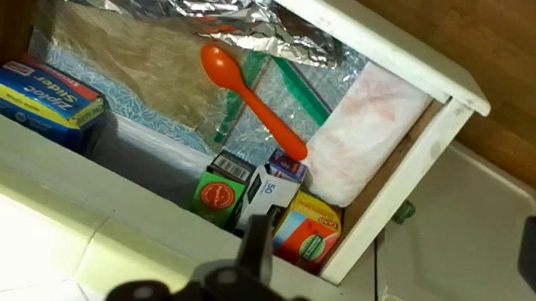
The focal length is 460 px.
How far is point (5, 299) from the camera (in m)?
0.402
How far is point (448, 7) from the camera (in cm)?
105.7
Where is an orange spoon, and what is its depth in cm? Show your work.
Position in the image: (220, 67)
Endpoints: (202, 48), (304, 158)
Span in pixels = √((304 − 202)² + (158 − 48)²) = 150 px
True span ≈ 15.6 cm
Depth = focal length × true span ÷ span in pixels = 460 × 15.6 ÷ 150 = 47.8 cm
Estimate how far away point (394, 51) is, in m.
0.365
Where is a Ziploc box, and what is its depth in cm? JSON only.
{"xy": [29, 92], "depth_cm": 45.8}
